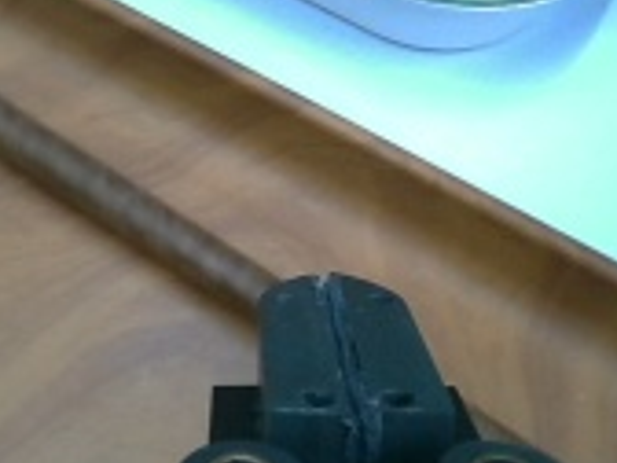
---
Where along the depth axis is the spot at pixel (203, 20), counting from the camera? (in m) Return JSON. {"estimate_m": 0.143}
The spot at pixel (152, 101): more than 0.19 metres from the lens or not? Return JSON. {"estimate": false}
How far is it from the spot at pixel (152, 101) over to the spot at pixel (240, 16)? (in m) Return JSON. {"estimate_m": 0.026}
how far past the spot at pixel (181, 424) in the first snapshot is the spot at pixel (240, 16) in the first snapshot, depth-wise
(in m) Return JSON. {"estimate_m": 0.038}
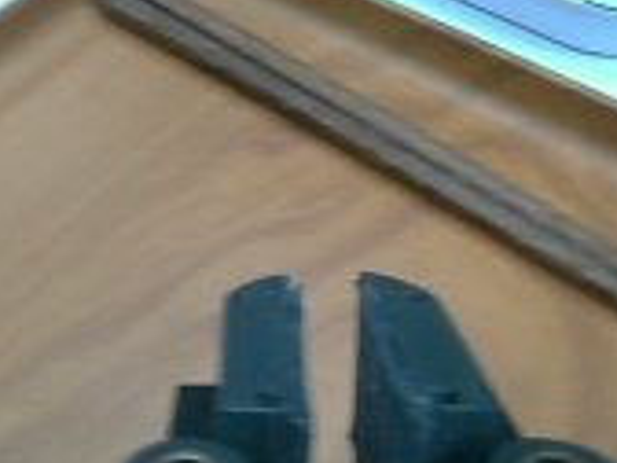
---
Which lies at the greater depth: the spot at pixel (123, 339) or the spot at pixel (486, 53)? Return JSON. {"estimate": "spot at pixel (486, 53)"}
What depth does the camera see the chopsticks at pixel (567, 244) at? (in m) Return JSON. {"estimate_m": 0.173}
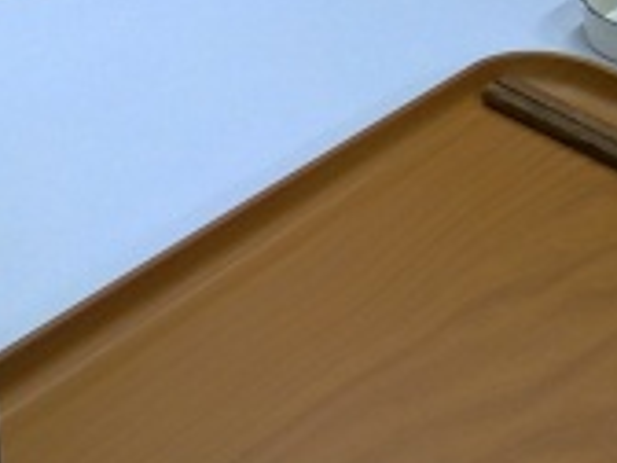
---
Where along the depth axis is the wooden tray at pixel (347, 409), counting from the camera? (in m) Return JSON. {"estimate_m": 0.208}
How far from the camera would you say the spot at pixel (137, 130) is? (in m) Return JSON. {"estimate_m": 0.310}
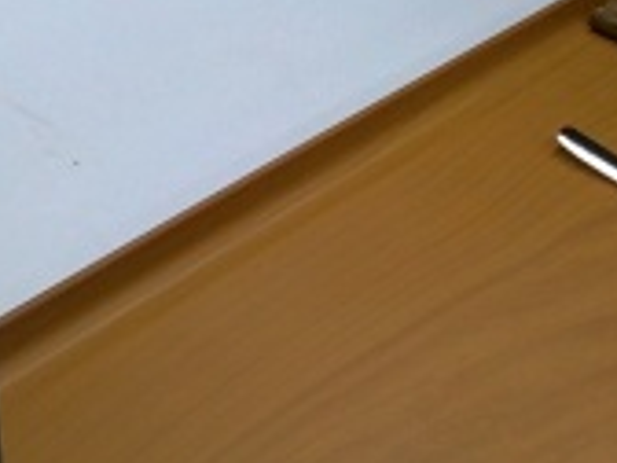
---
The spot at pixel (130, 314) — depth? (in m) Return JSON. {"estimate_m": 0.212}
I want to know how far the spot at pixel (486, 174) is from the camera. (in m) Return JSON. {"estimate_m": 0.251}
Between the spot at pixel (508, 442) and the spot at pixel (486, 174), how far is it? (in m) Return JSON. {"estimate_m": 0.095}
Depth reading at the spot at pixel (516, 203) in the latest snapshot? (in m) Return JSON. {"estimate_m": 0.242}
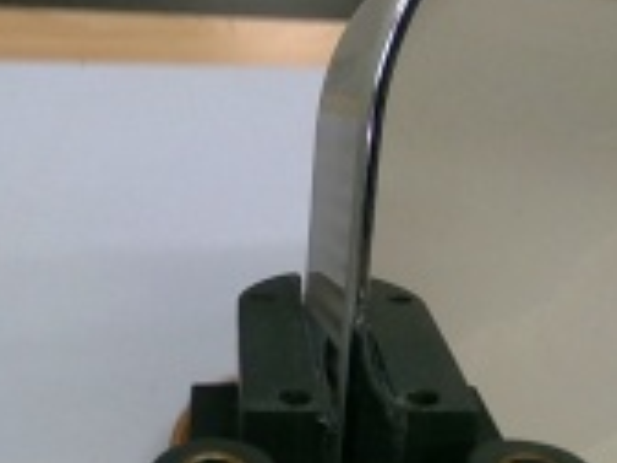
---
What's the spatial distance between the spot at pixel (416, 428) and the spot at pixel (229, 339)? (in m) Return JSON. {"estimate_m": 0.229}
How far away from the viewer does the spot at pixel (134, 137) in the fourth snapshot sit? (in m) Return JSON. {"estimate_m": 0.274}
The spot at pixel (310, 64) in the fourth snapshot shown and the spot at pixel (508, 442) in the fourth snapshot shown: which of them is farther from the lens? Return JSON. {"estimate": "spot at pixel (310, 64) in the fourth snapshot shown"}
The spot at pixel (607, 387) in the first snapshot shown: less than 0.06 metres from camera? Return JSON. {"estimate": false}
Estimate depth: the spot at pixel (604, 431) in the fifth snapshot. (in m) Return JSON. {"estimate_m": 0.184}
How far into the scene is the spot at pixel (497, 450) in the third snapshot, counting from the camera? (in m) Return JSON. {"estimate_m": 0.199}
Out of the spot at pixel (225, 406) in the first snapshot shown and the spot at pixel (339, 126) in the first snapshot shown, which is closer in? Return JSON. {"estimate": "spot at pixel (225, 406) in the first snapshot shown"}
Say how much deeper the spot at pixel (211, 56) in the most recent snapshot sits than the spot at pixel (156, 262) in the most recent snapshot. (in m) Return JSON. {"estimate_m": 0.169}
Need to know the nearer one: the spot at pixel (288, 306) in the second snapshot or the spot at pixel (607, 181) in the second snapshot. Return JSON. {"estimate": "spot at pixel (288, 306) in the second snapshot"}
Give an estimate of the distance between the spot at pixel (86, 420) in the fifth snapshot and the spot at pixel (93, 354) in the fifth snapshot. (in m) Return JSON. {"estimate_m": 0.029}
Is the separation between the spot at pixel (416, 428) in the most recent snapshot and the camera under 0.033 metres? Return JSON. {"estimate": false}
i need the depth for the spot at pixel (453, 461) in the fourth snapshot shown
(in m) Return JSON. {"estimate_m": 0.179}
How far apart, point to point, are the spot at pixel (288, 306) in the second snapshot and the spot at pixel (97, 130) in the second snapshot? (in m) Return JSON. {"estimate_m": 0.113}
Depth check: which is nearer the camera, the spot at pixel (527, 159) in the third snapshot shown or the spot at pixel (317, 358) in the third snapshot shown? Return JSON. {"estimate": "spot at pixel (317, 358) in the third snapshot shown"}
